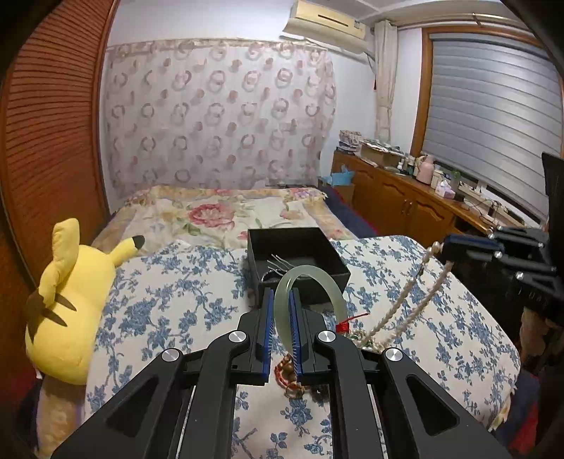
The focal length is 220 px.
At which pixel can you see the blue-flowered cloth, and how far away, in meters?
(176, 300), 0.279 meters

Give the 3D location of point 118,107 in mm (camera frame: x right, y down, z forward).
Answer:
(-1508, -1224, 1276)

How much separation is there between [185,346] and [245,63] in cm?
217.2

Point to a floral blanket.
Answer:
(219, 212)

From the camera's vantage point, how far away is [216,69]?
1444mm

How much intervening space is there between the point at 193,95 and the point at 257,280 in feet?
6.535

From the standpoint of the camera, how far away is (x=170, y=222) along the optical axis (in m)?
0.992

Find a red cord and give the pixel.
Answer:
(344, 325)

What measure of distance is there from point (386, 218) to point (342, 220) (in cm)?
64.6

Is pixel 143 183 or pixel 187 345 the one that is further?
pixel 143 183

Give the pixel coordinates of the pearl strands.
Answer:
(421, 307)

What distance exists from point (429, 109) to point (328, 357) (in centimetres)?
230.1

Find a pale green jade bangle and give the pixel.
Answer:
[310, 282]

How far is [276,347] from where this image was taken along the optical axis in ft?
0.787

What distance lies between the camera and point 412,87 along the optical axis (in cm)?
144.2

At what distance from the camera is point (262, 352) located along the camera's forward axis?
74 millimetres

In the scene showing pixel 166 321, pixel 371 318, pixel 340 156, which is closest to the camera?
pixel 166 321

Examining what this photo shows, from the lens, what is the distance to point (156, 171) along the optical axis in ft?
5.770

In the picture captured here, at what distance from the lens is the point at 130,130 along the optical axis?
145.2 centimetres

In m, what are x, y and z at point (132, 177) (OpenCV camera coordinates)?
(-1.459, -0.610, 1.691)

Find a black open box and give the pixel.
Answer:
(296,261)

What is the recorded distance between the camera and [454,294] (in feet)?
1.102

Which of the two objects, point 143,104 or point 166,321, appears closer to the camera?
point 166,321
